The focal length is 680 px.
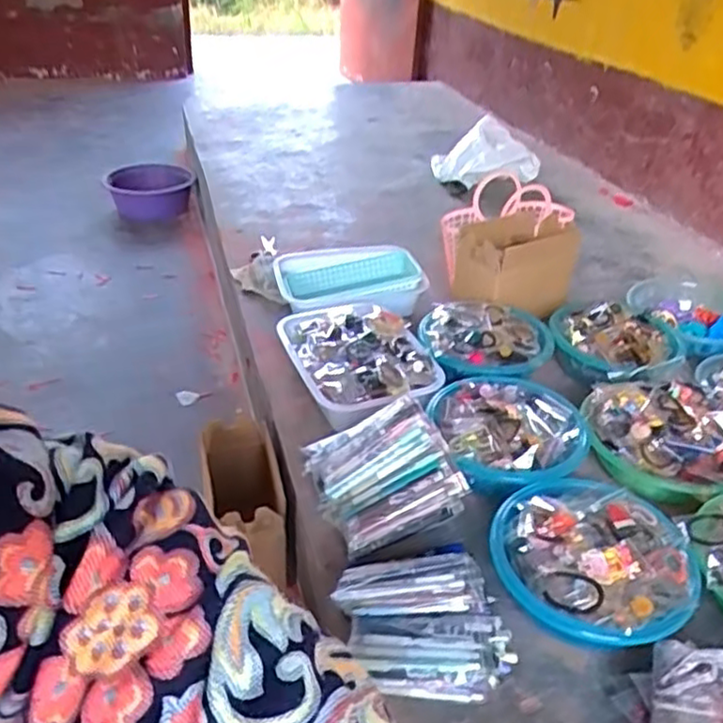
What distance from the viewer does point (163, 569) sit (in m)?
0.241

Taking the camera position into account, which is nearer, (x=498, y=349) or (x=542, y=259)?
(x=498, y=349)

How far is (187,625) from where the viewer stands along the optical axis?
228 millimetres

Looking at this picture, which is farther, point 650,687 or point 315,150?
point 315,150

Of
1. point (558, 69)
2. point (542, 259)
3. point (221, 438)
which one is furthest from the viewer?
point (558, 69)

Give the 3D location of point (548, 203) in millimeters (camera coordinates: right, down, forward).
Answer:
(373, -315, 1352)

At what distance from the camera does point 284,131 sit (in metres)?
2.184

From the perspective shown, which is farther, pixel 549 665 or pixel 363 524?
pixel 363 524

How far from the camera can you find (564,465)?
886 mm

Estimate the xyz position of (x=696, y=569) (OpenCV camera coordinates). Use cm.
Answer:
(37.4, 23.2, 75.8)

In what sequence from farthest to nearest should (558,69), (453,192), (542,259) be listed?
(558,69), (453,192), (542,259)

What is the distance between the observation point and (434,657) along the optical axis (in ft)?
2.282

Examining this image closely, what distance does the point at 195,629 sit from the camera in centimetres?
22.8

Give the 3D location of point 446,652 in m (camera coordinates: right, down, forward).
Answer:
(0.087, 0.299, 0.698)

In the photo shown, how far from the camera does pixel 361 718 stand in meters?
0.226

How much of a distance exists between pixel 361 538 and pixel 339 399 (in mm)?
250

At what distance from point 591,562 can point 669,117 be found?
4.650ft

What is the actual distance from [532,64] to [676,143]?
719 mm

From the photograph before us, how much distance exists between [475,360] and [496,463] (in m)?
0.237

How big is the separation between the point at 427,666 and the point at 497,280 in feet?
2.310

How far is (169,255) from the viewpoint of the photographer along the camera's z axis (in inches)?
75.75

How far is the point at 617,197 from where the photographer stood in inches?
76.67

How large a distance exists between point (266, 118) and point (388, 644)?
6.160 feet
